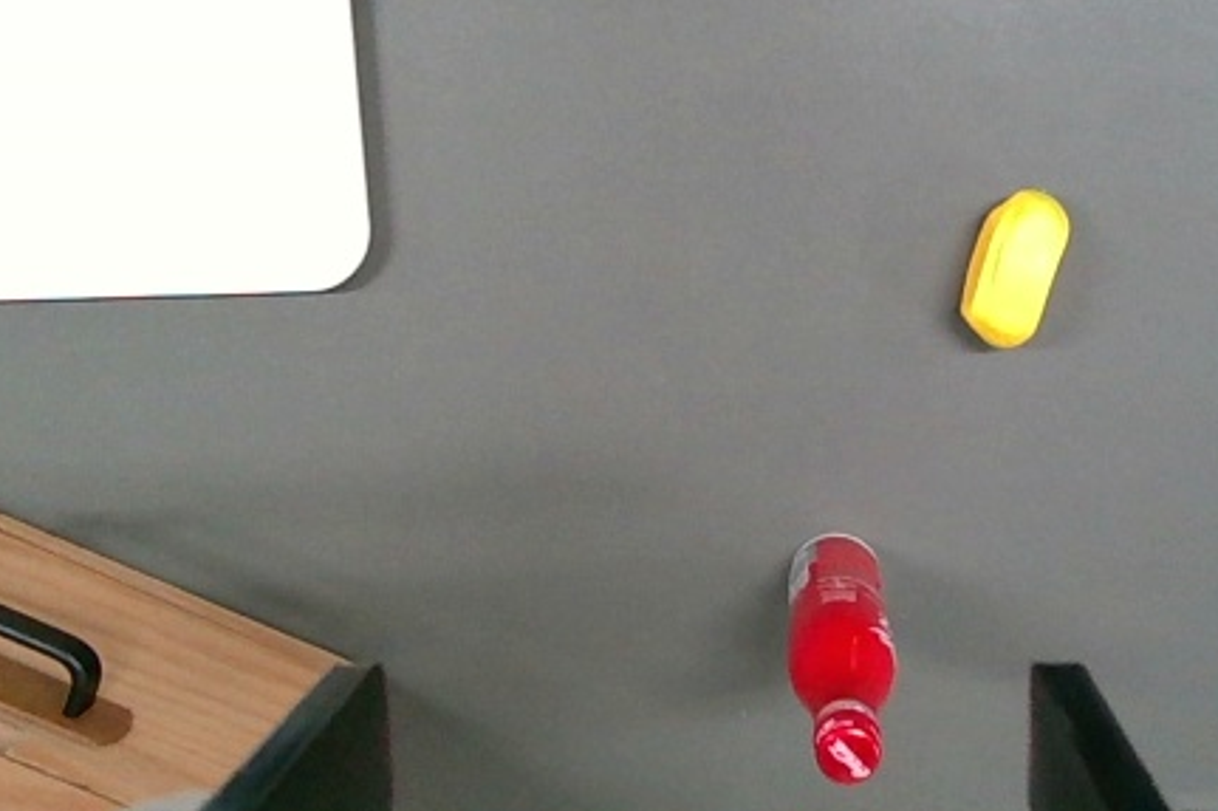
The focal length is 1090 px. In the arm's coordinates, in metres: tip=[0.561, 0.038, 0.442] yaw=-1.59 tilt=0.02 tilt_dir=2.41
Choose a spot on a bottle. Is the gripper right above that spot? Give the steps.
Bottle: at (843, 651)
Where the gripper would land: (761, 293)
Error right in the picture ≈ 0.036 m
Error up in the picture ≈ -0.145 m
Picture right, in the arm's axes = (cos(yaw), sin(yaw)) = (cos(-1.59), sin(-1.59)) = (-0.019, -1.000)
Picture up, in the arm's axes = (-sin(yaw), cos(yaw)) = (1.000, -0.019)
Move = error right × picture right + error up × picture up = 0.036 × (-0.019, -1.000) + (-0.145) × (1.000, -0.019) = (-0.146, -0.033) m
New position = tip + move = (0.561, 0.038) + (-0.146, -0.033) = (0.415, 0.005) m
Length of the move = √((-0.146)² + (-0.033)²) = 0.150 m
Lined up (within 0.02 m)? 0.150 ≥ 0.02, so no
